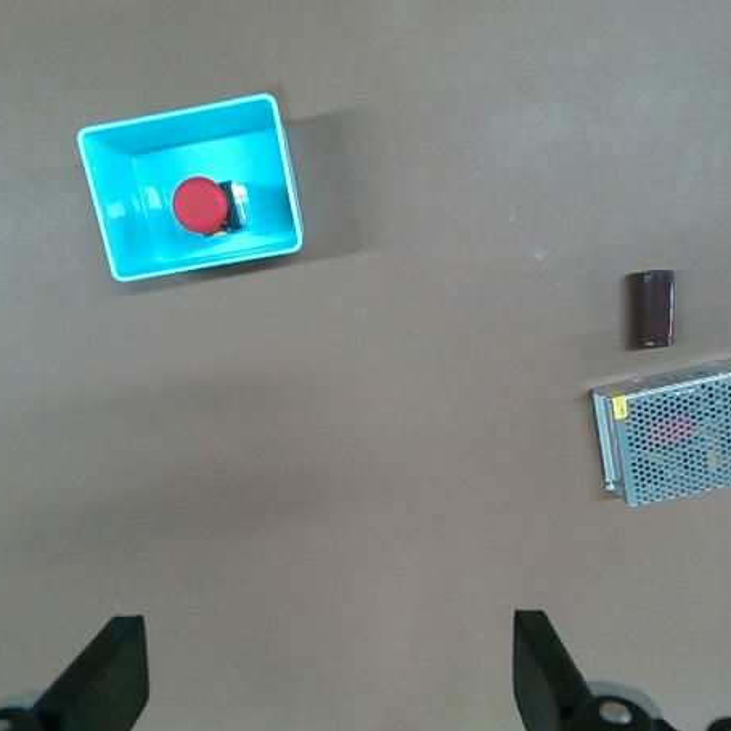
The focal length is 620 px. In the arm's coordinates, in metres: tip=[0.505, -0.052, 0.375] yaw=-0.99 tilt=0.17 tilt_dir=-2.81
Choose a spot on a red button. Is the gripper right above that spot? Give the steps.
Red button: pixel (201, 201)
Going straight down, the gripper lands at: (378, 354)
Gap right in the picture: about -0.119 m
Gap up in the picture: about 0.126 m
Picture right, in the arm's axes = (cos(yaw), sin(yaw)) = (cos(-0.99), sin(-0.99)) = (0.549, -0.836)
Picture up, in the arm's axes = (-sin(yaw), cos(yaw)) = (0.836, 0.549)
Move = gap right * picture right + gap up * picture up = -0.119 * (0.549, -0.836) + 0.126 * (0.836, 0.549) = (0.040, 0.169) m
Target = tip + move = (0.505, -0.052) + (0.040, 0.169) = (0.545, 0.117) m
Length of the move = sqrt(0.040^2 + 0.169^2) = 0.174 m
Lined up (within 0.02 m)? 0.174 >= 0.02, so no
